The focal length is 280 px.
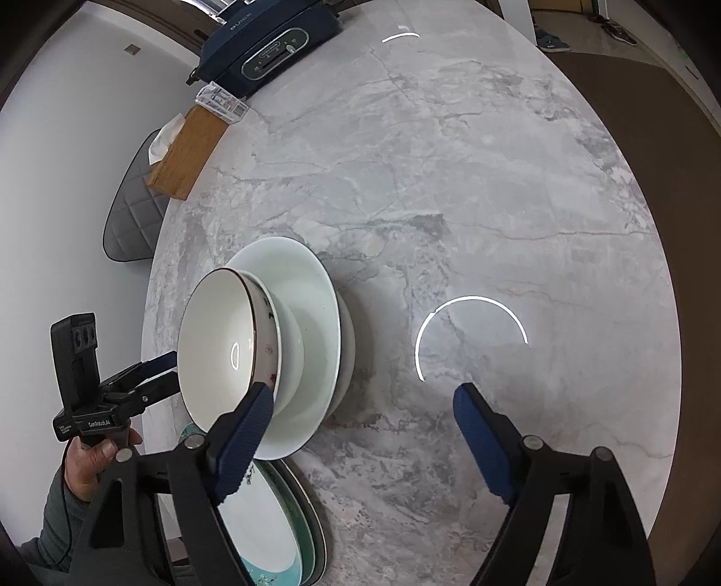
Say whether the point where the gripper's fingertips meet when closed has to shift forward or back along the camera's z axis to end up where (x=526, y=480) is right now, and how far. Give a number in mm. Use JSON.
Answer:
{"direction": "back", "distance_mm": 76}

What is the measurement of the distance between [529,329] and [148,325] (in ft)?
2.084

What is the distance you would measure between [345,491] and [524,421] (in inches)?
5.77

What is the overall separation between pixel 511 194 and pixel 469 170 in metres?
0.040

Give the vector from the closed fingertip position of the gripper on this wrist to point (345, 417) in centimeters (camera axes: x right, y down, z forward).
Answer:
(-1.4, 4.4, 7.5)

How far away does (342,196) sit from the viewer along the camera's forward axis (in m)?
0.245

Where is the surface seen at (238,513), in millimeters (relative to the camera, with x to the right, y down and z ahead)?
(-152, 246, 249)

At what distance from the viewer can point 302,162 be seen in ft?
0.940

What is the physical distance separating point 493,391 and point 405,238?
0.128 m

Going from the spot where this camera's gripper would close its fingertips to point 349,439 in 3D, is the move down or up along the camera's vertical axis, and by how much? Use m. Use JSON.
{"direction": "down", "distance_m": 0.061}

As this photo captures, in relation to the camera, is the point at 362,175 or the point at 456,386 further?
the point at 362,175

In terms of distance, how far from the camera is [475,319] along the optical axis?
17.2cm

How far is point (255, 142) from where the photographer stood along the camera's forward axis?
362 millimetres

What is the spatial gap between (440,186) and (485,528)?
0.858ft

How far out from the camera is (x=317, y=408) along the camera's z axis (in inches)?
5.93

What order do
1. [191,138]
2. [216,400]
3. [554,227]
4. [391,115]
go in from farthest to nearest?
[191,138] > [391,115] > [216,400] > [554,227]

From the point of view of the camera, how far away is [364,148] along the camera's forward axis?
245 mm

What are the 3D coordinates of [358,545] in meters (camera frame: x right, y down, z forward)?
(-0.003, 0.199, 0.176)

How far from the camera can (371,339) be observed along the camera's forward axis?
0.205 meters

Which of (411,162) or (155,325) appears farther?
(155,325)

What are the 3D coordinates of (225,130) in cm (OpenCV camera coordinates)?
(-29.7, -39.8, 45.5)

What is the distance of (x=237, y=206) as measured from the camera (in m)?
0.337

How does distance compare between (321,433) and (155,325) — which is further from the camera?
(155,325)

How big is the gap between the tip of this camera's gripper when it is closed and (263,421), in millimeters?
51

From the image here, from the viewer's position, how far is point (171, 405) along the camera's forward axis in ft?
1.168

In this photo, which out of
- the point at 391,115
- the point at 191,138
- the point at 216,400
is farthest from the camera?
the point at 191,138

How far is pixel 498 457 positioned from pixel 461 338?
11.2 centimetres
